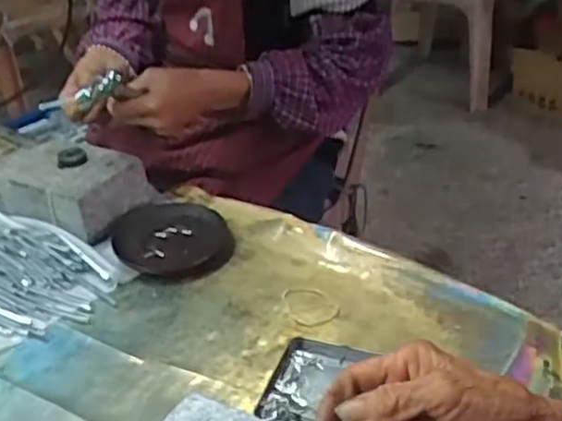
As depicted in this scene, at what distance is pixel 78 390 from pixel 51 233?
249 mm

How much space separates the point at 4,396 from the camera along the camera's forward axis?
1.913 ft

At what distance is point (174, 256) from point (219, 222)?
0.07 metres

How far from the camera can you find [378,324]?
24.09 inches

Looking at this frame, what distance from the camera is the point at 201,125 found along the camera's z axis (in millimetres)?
1008

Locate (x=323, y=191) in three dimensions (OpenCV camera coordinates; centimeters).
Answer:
(6.8, -3.0, 107.9)

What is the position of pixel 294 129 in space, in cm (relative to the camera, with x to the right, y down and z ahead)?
(1.8, -11.0, 92.6)

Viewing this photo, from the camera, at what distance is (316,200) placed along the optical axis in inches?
42.62

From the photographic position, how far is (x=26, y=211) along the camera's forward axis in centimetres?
81.7

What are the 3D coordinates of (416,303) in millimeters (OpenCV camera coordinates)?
(126, 86, 629)

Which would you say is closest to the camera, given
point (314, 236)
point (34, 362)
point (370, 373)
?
point (370, 373)

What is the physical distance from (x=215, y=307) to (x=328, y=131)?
16.62 inches

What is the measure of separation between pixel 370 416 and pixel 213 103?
0.65m

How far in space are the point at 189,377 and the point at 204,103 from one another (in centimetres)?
46.6

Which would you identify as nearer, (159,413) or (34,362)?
(159,413)

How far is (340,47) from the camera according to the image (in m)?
0.92

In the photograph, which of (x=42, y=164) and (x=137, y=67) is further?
(x=137, y=67)

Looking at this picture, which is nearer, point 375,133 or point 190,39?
point 190,39

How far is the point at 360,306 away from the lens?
640 millimetres

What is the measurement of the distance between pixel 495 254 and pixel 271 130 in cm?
85.7

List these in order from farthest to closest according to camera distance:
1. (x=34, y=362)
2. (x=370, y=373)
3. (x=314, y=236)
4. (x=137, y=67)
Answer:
(x=137, y=67)
(x=314, y=236)
(x=34, y=362)
(x=370, y=373)

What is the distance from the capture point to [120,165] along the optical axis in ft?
2.63

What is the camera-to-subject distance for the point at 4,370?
0.61 meters
